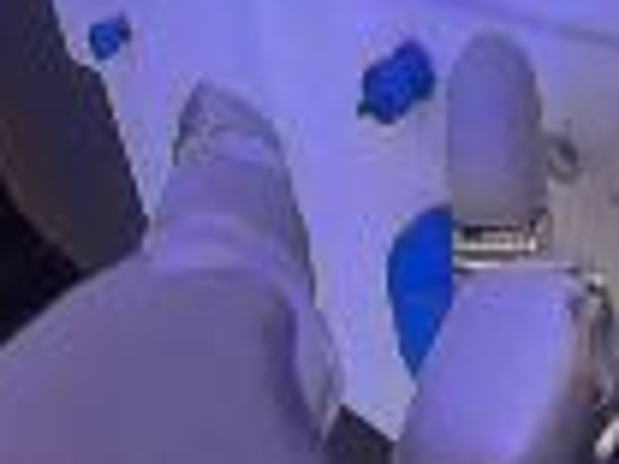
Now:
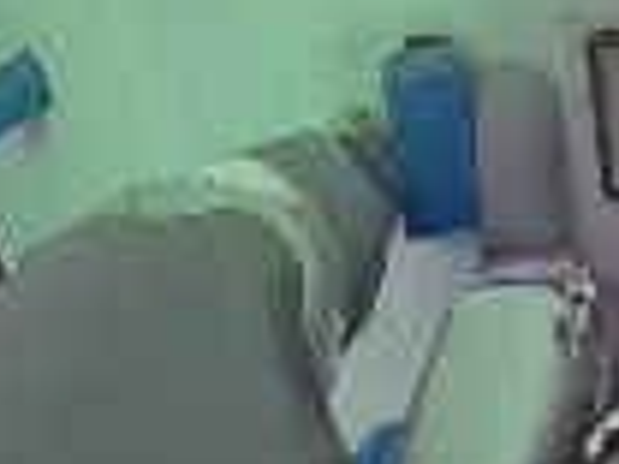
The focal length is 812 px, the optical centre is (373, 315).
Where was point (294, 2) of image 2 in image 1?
out of view
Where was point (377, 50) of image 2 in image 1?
out of view
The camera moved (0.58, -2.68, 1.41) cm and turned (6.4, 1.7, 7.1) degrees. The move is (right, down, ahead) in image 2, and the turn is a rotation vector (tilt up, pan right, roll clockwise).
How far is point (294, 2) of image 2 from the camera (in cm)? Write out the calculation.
Same point in image 1: out of view, so can't triangulate
Estimated depth ≈ 16.7 cm
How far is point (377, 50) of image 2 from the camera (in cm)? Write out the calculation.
Same point in image 1: out of view, so can't triangulate
Estimated depth ≈ 15.7 cm
